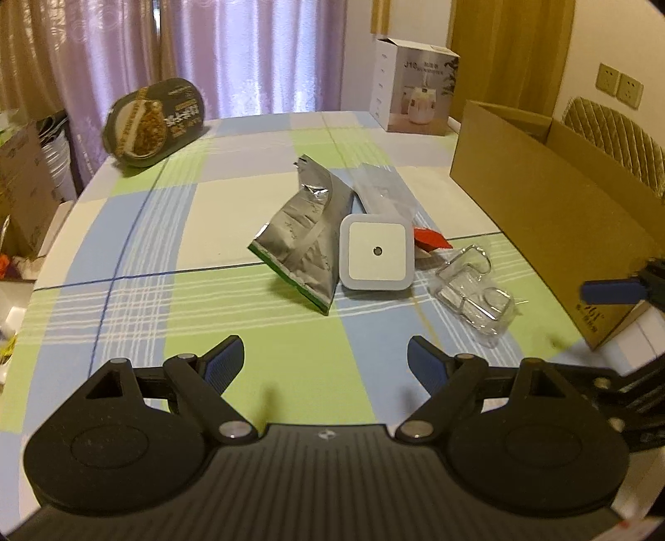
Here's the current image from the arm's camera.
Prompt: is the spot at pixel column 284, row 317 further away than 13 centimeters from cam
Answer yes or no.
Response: yes

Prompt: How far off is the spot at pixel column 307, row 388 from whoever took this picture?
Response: I'd say 20.6 centimeters.

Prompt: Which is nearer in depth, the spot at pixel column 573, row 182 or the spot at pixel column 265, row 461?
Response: The spot at pixel column 265, row 461 is closer.

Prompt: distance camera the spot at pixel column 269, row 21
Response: Somewhere near 102.9 centimeters.

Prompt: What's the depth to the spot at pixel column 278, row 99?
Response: Approximately 130.9 centimeters.

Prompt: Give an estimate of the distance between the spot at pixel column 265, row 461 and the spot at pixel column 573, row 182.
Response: It comes to 32.7 centimeters.

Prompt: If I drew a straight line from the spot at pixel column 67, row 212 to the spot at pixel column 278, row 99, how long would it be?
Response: Best guess: 107.2 centimeters.

